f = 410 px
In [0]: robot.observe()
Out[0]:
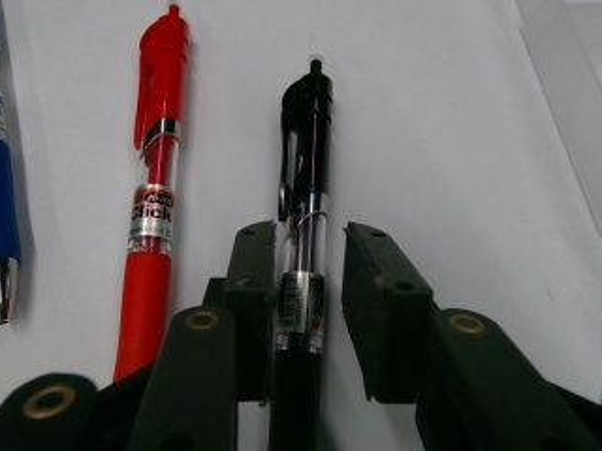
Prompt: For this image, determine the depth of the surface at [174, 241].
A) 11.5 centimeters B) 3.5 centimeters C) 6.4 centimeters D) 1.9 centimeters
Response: A)

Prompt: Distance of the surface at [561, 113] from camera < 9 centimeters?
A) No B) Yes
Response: A)

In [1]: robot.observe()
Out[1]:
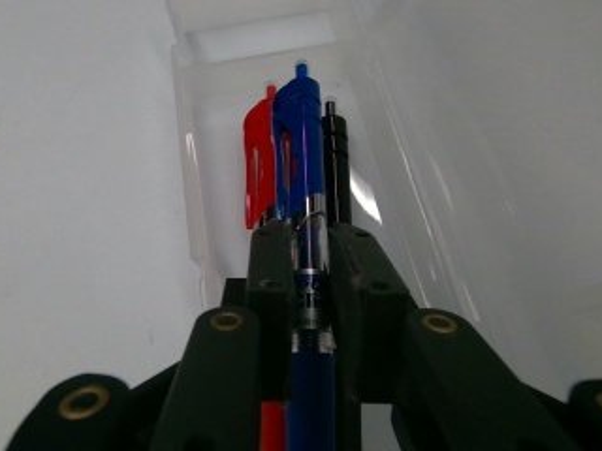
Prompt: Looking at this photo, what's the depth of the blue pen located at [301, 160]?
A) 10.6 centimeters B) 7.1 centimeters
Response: A)

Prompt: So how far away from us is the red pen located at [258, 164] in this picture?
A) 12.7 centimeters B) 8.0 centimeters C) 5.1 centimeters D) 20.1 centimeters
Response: A)

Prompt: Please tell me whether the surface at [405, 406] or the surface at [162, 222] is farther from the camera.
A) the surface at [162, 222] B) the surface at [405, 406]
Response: A)

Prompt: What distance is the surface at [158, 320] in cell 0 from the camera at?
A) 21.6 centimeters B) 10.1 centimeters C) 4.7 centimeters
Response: B)

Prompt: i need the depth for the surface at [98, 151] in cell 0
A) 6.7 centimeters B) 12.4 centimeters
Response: B)

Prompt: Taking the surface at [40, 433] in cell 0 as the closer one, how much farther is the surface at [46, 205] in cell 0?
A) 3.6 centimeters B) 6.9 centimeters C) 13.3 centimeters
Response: B)

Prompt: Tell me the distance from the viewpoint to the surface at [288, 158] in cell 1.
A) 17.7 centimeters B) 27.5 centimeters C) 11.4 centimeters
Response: C)

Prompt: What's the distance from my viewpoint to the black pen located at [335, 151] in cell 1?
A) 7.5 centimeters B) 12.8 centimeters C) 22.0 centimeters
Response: B)

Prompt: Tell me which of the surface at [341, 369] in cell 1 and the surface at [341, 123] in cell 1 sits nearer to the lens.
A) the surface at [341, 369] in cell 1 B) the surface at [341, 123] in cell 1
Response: A)

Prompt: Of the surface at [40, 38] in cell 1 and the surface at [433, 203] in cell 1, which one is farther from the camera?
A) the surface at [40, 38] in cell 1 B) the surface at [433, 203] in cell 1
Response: A)

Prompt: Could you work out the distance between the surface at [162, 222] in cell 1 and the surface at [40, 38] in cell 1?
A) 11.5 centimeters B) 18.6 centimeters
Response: A)

